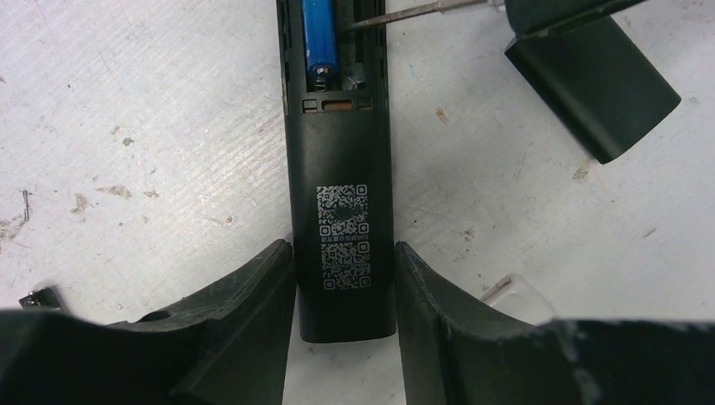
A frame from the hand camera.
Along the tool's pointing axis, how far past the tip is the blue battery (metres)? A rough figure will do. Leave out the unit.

0.05

